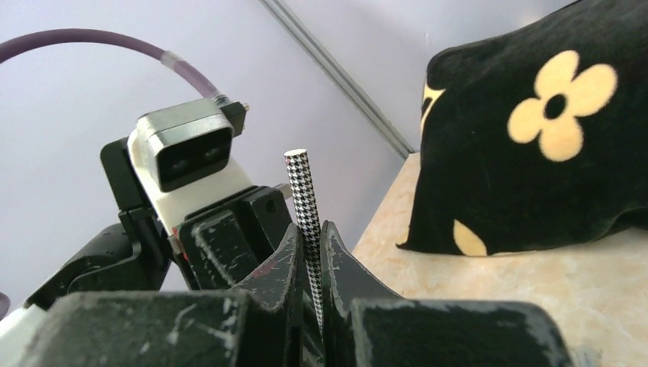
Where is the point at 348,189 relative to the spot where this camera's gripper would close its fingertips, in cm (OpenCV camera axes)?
(6.6, -1.1, 71.2)

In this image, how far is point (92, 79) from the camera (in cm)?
59.3

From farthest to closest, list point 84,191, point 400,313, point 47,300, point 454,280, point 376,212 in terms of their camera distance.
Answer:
point 376,212, point 84,191, point 454,280, point 47,300, point 400,313

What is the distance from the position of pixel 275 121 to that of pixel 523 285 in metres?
0.581

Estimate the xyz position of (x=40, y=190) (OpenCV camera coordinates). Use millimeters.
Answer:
(-475, 8, 546)

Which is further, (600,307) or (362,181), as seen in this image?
(362,181)

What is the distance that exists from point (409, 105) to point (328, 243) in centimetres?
76.4

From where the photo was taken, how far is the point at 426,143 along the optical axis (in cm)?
52.5

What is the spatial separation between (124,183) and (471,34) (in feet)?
2.003

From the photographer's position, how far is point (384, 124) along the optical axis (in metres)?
0.905

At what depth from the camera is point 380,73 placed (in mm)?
787

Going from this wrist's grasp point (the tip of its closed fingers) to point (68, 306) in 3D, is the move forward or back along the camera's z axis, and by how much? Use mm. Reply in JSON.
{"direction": "back", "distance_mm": 115}

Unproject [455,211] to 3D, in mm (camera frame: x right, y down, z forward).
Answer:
(196, 38, 494)

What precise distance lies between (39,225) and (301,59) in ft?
2.060

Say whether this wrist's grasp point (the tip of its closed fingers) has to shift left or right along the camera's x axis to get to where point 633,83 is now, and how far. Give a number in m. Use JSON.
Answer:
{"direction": "right", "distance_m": 0.285}

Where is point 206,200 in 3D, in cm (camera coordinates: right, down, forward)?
(-7.0, 0.9, 19.6)

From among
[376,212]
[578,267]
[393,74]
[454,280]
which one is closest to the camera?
[578,267]

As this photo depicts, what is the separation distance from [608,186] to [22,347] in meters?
0.529

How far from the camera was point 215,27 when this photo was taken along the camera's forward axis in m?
0.717

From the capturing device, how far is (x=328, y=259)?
0.332 ft

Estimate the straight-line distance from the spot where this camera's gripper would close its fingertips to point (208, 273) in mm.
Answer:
66

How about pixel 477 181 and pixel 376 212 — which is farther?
pixel 376 212

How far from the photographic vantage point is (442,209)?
0.509 metres

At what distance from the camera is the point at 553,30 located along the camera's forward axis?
387 millimetres

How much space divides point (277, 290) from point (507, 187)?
16.58 inches

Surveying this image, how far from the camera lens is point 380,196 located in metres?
0.909

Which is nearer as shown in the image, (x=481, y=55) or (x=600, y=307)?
(x=600, y=307)
